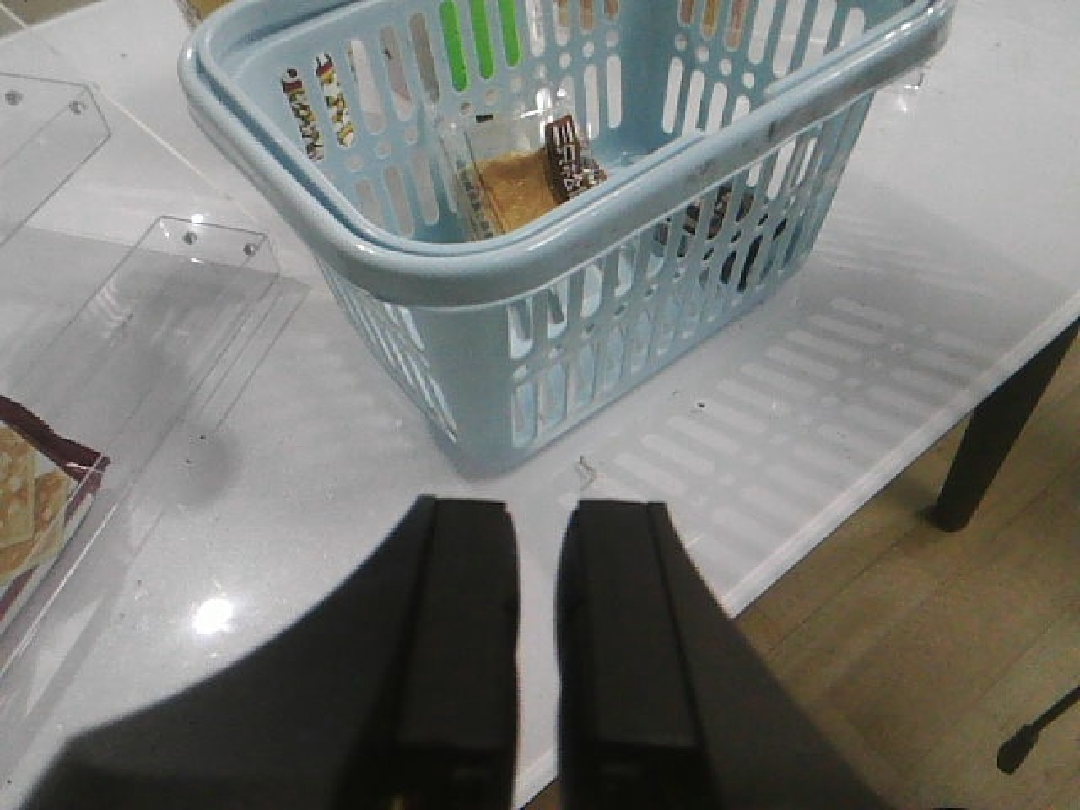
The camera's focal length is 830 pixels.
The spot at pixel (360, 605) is 293 millimeters above the table.
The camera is 374 millimeters above the table.
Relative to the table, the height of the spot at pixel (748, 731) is 298 millimeters.
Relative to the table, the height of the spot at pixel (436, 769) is 299 millimeters.
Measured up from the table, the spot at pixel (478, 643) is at 293 millimeters.
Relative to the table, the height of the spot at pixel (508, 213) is 55 millimeters.
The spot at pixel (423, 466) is 0 millimeters above the table.
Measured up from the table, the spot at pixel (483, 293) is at 172 millimeters.
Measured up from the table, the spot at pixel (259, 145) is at 182 millimeters.
